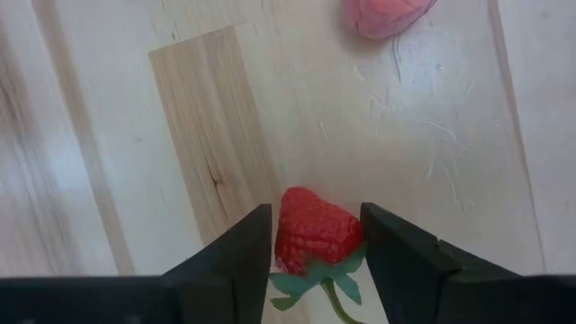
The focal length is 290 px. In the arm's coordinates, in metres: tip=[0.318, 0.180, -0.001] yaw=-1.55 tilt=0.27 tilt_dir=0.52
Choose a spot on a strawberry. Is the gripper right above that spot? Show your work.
Strawberry: pixel (310, 231)
Going straight down, the gripper lands at: (317, 213)
Error right in the image ~ -0.002 m
Error up in the image ~ -0.002 m
Image right, in the arm's axes = (cos(yaw), sin(yaw)) = (cos(-1.55), sin(-1.55)) = (0.021, -1.000)
Image up, in the arm's axes = (-sin(yaw), cos(yaw)) = (1.000, 0.021)
Move = error right * image right + error up * image up = -0.002 * (0.021, -1.000) + (-0.002) * (1.000, 0.021) = (-0.002, 0.002) m
New position = tip + move = (0.318, 0.180) + (-0.002, 0.002) = (0.316, 0.182) m
Distance to move = sqrt((-0.002)**2 + 0.002**2) = 0.003 m
Lined up (within 0.02 m)? 0.003 < 0.02, so yes
